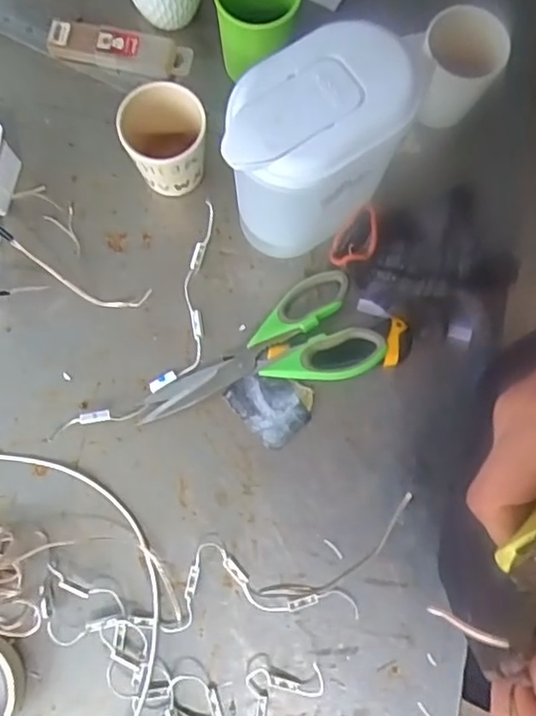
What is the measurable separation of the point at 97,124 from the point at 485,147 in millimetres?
1095

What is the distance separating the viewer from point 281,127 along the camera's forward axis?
405 mm

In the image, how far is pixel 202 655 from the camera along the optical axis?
529mm

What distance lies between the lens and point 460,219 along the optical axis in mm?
580

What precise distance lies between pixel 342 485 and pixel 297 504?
0.043m

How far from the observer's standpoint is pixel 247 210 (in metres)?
0.512

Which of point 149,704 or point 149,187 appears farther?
point 149,187

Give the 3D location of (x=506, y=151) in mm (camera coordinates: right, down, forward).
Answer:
(563, -489, 1482)

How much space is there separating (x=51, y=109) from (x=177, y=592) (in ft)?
1.525

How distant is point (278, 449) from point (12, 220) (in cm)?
32.9

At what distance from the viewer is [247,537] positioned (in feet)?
1.793

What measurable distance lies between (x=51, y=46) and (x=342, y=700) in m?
0.656

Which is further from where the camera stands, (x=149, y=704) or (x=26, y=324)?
(x=26, y=324)

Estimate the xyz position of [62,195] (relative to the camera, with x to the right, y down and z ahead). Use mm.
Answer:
(-193, -153, 590)

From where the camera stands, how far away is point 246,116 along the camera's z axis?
0.404 meters

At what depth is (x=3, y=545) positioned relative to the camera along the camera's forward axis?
20.55 inches

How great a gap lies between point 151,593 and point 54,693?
0.364ft

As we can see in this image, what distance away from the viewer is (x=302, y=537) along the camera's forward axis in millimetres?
549

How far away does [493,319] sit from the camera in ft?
1.855

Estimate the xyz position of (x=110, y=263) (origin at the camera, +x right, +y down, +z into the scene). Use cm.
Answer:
(-14.6, -8.8, 58.3)

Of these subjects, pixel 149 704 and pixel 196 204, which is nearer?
pixel 149 704
